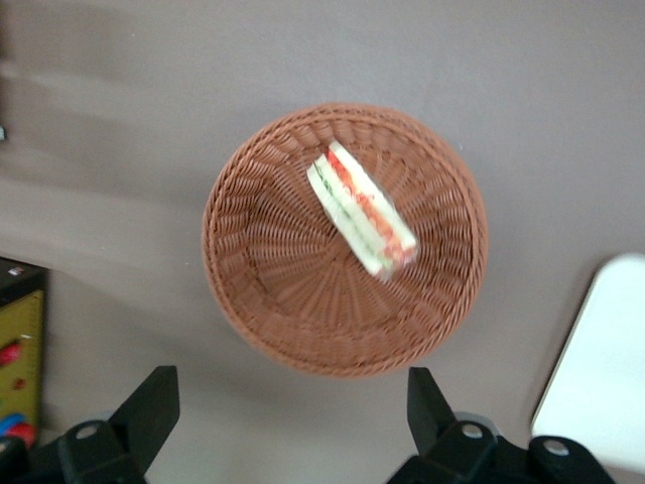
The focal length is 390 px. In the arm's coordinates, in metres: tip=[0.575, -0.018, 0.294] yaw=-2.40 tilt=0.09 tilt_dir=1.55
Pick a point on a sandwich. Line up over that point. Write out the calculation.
Sandwich: pixel (362, 211)
Spot straight below the gripper: (328, 235)
Gap right in the picture ≈ 0.034 m
Gap up in the picture ≈ 0.039 m
Picture right, in the arm's axes = (cos(yaw), sin(yaw)) = (cos(-2.40), sin(-2.40)) = (-0.737, -0.675)
Picture up, in the arm's axes = (-sin(yaw), cos(yaw)) = (0.675, -0.737)
Move = gap right × picture right + gap up × picture up = 0.034 × (-0.737, -0.675) + 0.039 × (0.675, -0.737) = (0.001, -0.052) m
Target = tip + move = (0.575, -0.018) + (0.001, -0.052) = (0.576, -0.070) m
Length of the move = √(0.001² + (-0.052)²) = 0.052 m
Lined up before the move (within 0.02 m)? 0.052 ≥ 0.02, so no
